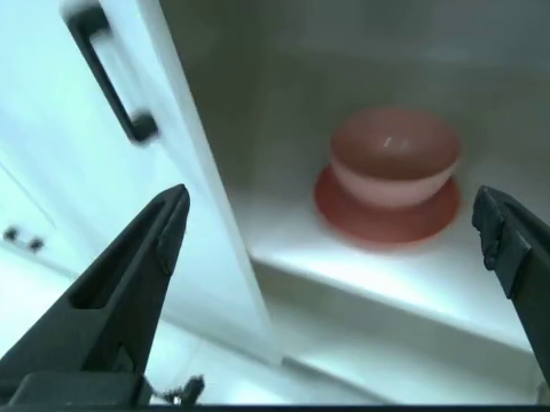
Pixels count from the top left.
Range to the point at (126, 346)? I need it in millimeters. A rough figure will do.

82 mm

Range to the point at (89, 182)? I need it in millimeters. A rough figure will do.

438 mm

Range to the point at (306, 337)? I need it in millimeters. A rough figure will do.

626 mm

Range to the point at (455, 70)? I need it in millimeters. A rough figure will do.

582 mm

